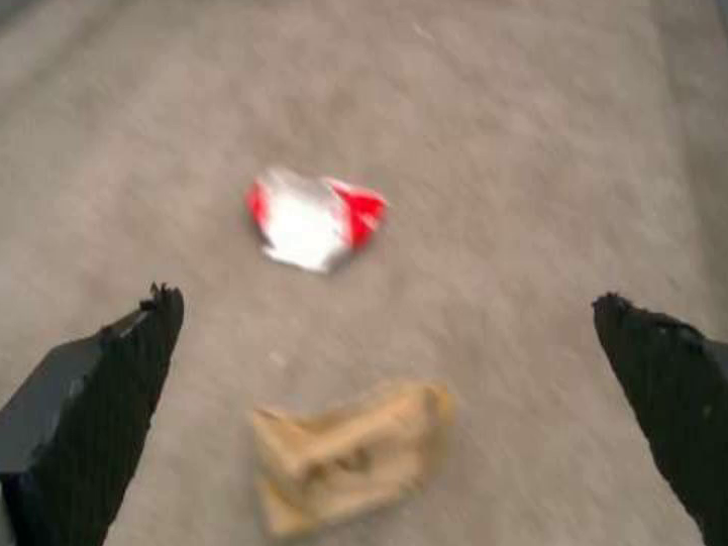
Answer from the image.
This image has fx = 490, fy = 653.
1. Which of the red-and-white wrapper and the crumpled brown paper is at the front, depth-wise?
The crumpled brown paper
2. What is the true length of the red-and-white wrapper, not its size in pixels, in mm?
152mm
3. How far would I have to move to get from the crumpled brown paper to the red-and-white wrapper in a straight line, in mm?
246mm
